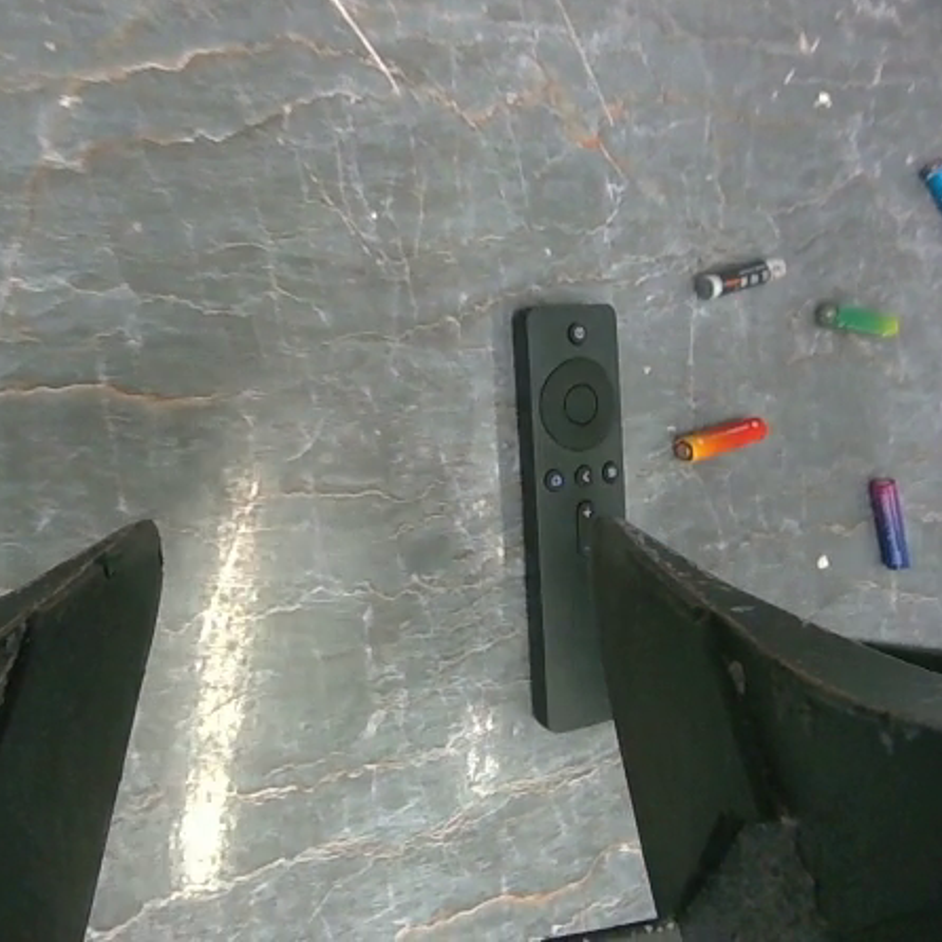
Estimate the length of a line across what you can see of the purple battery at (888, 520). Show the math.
True size ≈ 4.4 cm
Edge pixels: (880, 477), (898, 569)
Apparent size = √((898 − 880)² + (569 − 477)²) = 94 px
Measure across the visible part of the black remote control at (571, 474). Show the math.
True size ≈ 14.8 cm
Edge pixels: (563, 307), (585, 725)
Apparent size = √((585 − 563)² + (725 − 307)²) = 419 px
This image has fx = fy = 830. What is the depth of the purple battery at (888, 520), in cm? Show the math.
Depth = focal length × true size ÷ apparent size = 830 × 4.4 ÷ 94 = 38.9 cm
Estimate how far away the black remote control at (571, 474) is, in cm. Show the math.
Depth = focal length × true size ÷ apparent size = 830 × 14.8 ÷ 419 = 29.3 cm
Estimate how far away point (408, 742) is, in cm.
27.7
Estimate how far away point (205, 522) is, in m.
0.243
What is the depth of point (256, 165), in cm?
24.6
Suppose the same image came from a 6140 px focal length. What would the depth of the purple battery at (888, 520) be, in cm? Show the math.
Depth = focal length × true size ÷ apparent size = 6140 × 4.4 ÷ 94 = 287.4 cm
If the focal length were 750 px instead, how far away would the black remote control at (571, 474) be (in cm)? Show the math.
Depth = focal length × true size ÷ apparent size = 750 × 14.8 ÷ 419 = 26.5 cm
